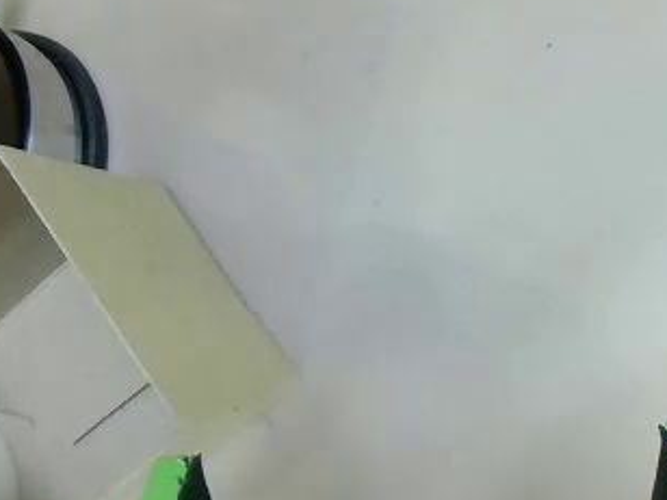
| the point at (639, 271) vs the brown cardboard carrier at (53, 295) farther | the brown cardboard carrier at (53, 295) |
